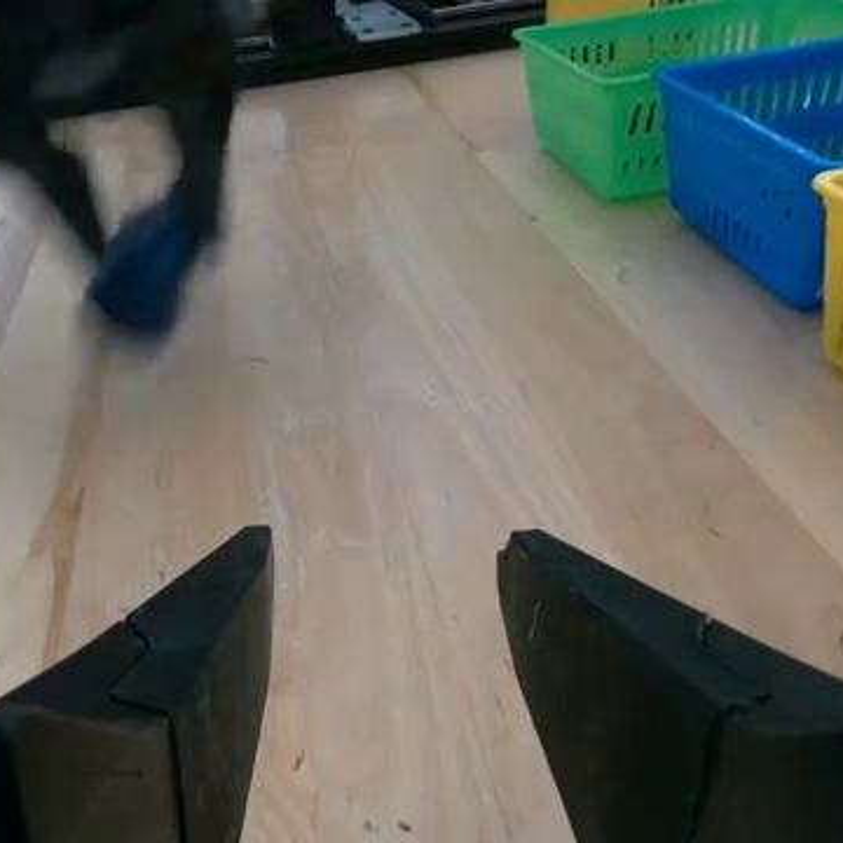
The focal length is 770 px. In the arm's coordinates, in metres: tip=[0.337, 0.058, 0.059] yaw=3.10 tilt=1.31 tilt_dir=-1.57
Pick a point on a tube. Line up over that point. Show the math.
Tube: pixel (144, 265)
Spot straight below the gripper: (419, 797)
Error right in the picture ≈ -0.066 m
Error up in the picture ≈ 0.146 m
Picture right, in the arm's axes = (cos(yaw), sin(yaw)) = (cos(3.10), sin(3.10)) = (-0.999, 0.042)
Picture up, in the arm's axes = (-sin(yaw), cos(yaw)) = (-0.042, -0.999)
Move = error right × picture right + error up × picture up = -0.066 × (-0.999, 0.042) + 0.146 × (-0.042, -0.999) = (0.060, -0.149) m
Target = tip + move = (0.337, 0.058) + (0.060, -0.149) = (0.397, -0.091) m
Length of the move = √(0.060² + (-0.149)²) = 0.161 m
Lined up already (within 0.02 m)? 0.161 ≥ 0.02, so no
